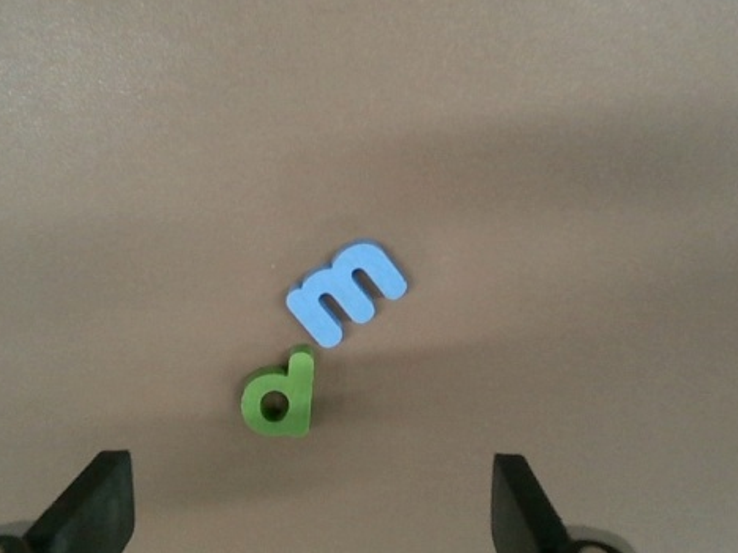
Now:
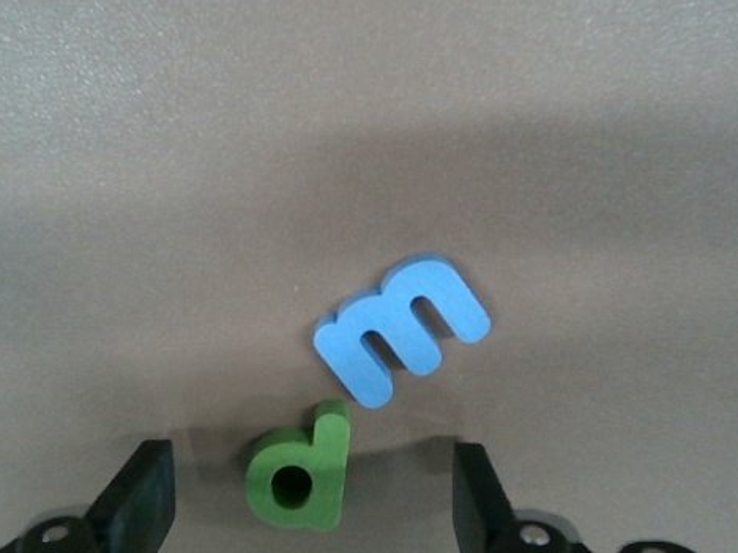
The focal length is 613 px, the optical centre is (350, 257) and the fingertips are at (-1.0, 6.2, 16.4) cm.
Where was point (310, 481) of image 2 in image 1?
[287, 401]
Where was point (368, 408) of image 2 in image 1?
[325, 347]
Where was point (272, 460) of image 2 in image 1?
[259, 388]
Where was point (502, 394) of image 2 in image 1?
[421, 336]
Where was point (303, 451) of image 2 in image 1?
[281, 380]
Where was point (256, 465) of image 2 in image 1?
[248, 392]
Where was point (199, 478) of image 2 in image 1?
[207, 403]
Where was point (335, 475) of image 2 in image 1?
[304, 396]
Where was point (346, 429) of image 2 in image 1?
[311, 363]
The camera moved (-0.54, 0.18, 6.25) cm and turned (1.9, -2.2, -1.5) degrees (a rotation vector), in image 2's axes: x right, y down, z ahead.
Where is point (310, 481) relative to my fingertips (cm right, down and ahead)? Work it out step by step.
In image 1: (287, 401)
Lens distortion: small
Corrected for the turn = (287, 401) rotated by (-1.9, 2.2, 1.5) degrees = (306, 421)
Shift in y = 421 - 481 = -60 px
Pixels from centre = 421 - 257 = 164 px
Depth = (focal length × move down - pixels from centre × move ahead) / shift = (613 × 0.18 - 164 × 6.25) / (-60) = (110.34 - 1025) / (-60) = -914.66 / (-60) = 15.2 cm
Right of the camera = (x - centre x) × depth / focal length = (310 - 350) × 15.2 / 613 = -1.0 cm
Down from the camera = (y - centre y) × depth / focal length = (481 - 257) × 15.2 / 613 = 5.6 cm
Offset = (right, down, depth) - fingertips = (-1.0, 5.6, 15.2) - (-1.0, 6.2, 16.4) = (0.0, -0.6, -1.2) cm
Between the fingers? yes
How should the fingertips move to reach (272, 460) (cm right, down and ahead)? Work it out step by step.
In image 1: (259, 388)
Lens distortion: small
Corrected for the turn = (259, 388) rotated by (-1.9, 2.2, 1.5) degrees = (279, 407)
Shift in y = 407 - 460 = -53 px
Pixels from centre = 407 - 257 = 150 px
Depth = (focal length × move down - pixels from centre × move ahead) / shift = (613 × 0.18 - 150 × 6.25) / (-53) = (110.34 - 937.5) / (-53) = -827.16 / (-53) = 15.6 cm
Right of the camera = (x - centre x) × depth / focal length = (272 - 350) × 15.6 / 613 = -2.0 cm
Down from the camera = (y - centre y) × depth / focal length = (460 - 257) × 15.6 / 613 = 5.2 cm
Offset = (right, down, depth) - fingertips = (-2.0, 5.2, 15.6) - (-1.0, 6.2, 16.4) = (-1.0, -1.0, -0.8) cm
Between the fingers? maybe
